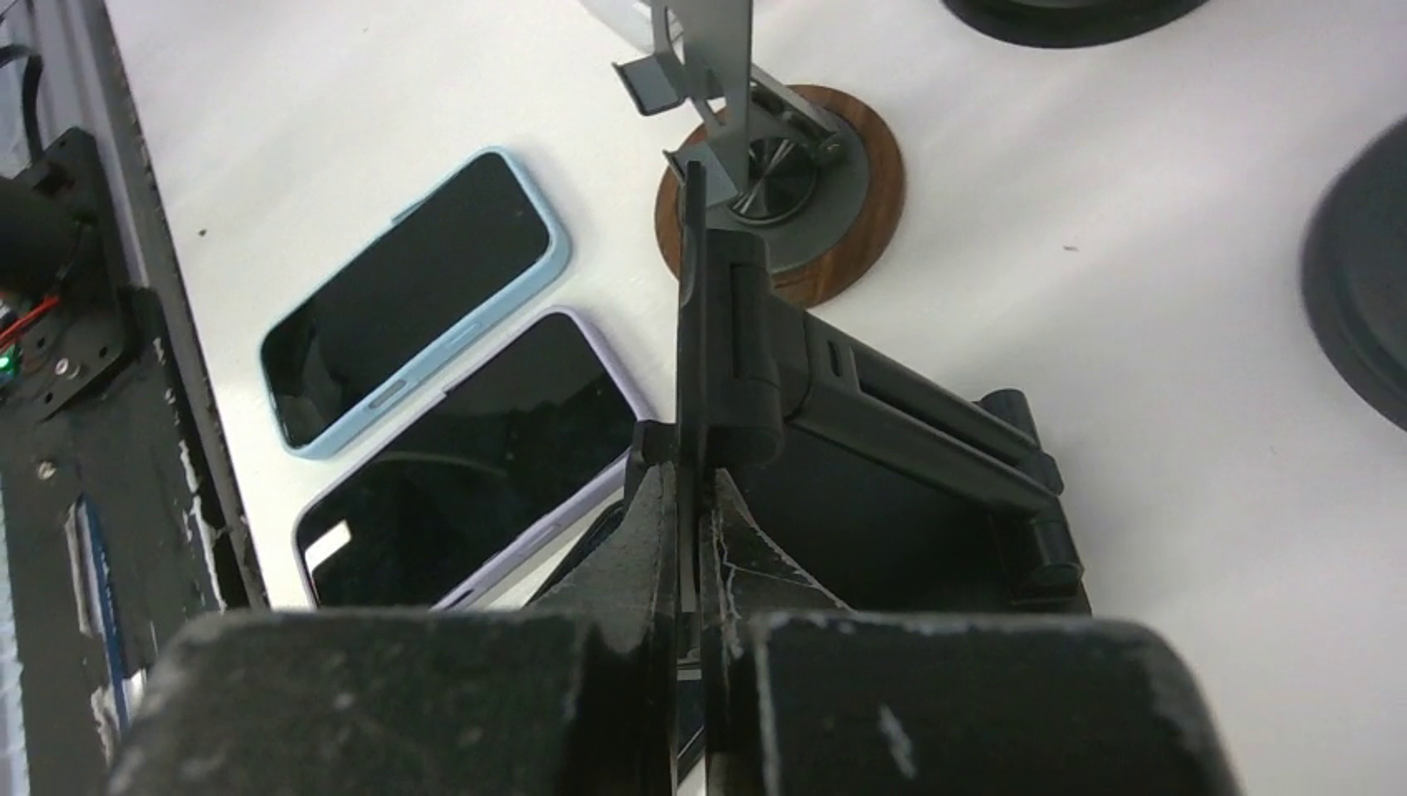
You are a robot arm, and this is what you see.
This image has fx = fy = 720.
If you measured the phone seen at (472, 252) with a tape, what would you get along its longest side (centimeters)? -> 14.9 cm
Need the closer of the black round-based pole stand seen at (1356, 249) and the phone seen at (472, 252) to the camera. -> the black round-based pole stand
